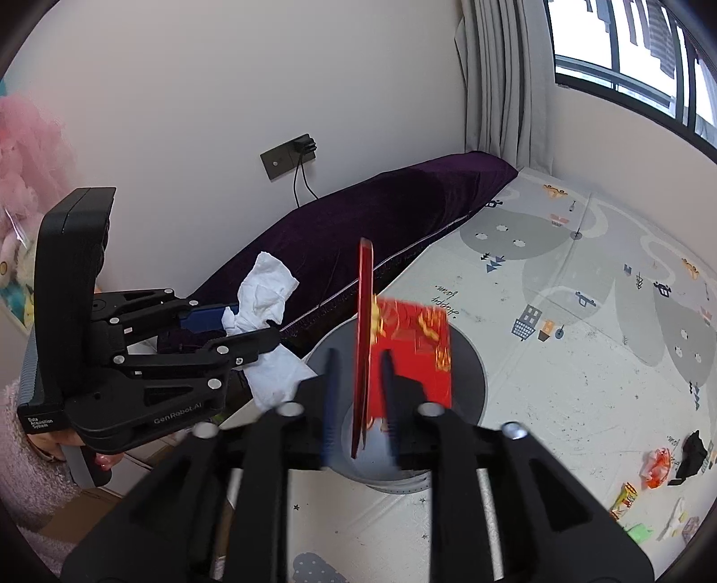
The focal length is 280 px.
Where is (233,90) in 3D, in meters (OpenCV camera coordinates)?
(-0.340, -0.539, 0.555)

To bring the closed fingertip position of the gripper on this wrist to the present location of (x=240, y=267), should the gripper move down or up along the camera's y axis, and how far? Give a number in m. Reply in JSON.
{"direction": "up", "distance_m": 0.096}

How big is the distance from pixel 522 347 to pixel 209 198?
90.0 centimetres

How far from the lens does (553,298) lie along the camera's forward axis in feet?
1.971

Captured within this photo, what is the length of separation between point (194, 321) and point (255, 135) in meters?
0.705

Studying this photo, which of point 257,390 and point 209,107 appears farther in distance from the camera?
point 209,107

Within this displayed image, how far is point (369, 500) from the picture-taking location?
0.411m

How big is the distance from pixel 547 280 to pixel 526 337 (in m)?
0.208

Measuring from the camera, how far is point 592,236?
0.723m

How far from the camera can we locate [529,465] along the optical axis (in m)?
0.058

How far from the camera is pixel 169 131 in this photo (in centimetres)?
50.6

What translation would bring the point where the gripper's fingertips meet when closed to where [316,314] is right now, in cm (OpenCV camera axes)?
(-11.2, 3.3, 60.3)

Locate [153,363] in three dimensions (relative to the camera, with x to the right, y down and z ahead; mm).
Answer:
(-101, 37, 105)

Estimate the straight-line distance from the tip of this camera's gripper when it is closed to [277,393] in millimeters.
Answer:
58

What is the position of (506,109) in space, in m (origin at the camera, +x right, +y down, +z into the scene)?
(0.675, -0.816, 0.934)

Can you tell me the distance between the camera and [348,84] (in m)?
0.737

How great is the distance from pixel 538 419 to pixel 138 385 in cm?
62.7

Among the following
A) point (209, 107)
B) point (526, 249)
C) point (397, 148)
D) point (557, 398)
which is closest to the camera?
point (557, 398)

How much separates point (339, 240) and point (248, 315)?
0.581 metres

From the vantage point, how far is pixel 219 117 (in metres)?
0.576

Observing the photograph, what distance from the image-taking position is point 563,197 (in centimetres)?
91.2

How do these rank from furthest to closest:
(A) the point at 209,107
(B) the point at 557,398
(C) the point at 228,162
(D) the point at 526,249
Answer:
(D) the point at 526,249 → (C) the point at 228,162 → (A) the point at 209,107 → (B) the point at 557,398

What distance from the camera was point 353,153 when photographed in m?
0.892

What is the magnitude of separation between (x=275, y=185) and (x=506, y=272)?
0.728 meters

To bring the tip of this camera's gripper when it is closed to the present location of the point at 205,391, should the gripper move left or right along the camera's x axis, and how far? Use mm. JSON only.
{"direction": "left", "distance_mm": 71}

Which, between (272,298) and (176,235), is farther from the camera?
(176,235)

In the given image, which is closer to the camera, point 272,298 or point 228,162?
point 272,298
